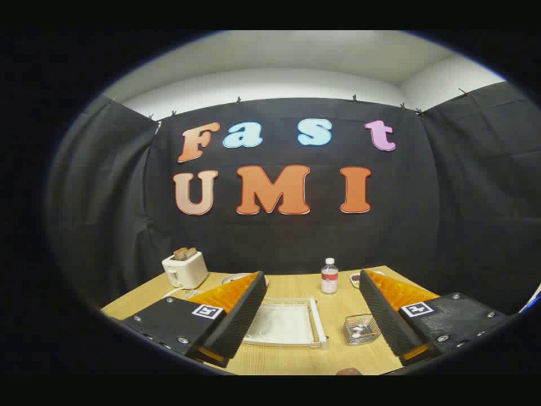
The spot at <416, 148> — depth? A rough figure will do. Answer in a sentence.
The scene depth at the spot at <416, 148> is 77 cm.
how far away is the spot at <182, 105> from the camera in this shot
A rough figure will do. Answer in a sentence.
The photo places the spot at <182, 105> at a depth of 116 cm.
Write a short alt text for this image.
A gripper reaches over a wooden table in front of a black curtain with colourful lettering.
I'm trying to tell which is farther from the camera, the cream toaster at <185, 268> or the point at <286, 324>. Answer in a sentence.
Between the cream toaster at <185, 268> and the point at <286, 324>, the one lying at greater depth is the cream toaster.
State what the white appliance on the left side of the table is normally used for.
Toasting bread
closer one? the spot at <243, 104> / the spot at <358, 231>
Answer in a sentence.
Checking the spot at <243, 104> against the spot at <358, 231>, the one with less depth is the spot at <358, 231>.
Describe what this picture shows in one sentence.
A fisheye view past two black and orange gripper fingers shows a wooden table with a white toaster, a bottle, a tray and a small clear container, in front of black curtains with colourful letters spelling "Fast UMI".
